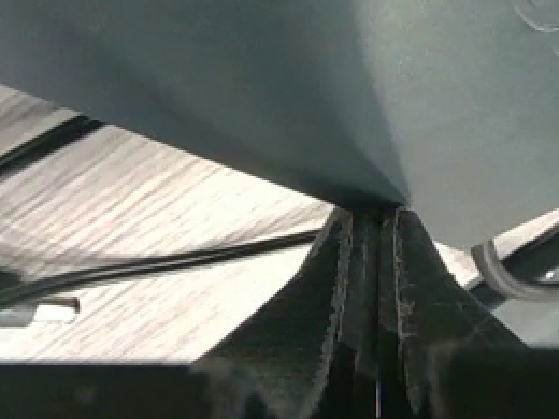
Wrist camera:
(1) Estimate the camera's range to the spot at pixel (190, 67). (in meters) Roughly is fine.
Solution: The camera sees the spot at pixel (190, 67) at a depth of 0.10 m.
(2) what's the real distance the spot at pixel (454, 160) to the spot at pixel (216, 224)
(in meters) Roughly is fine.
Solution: In the real scene, the spot at pixel (454, 160) and the spot at pixel (216, 224) are separated by 0.06 m, point to point.
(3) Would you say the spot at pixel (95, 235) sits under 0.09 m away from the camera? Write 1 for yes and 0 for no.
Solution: 0
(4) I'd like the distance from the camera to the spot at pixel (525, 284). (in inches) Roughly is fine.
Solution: The spot at pixel (525, 284) is at a depth of 11 in.
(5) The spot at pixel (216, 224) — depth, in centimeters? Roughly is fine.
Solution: The range from the camera to the spot at pixel (216, 224) is 18 cm.
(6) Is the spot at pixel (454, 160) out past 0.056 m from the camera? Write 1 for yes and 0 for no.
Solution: 1
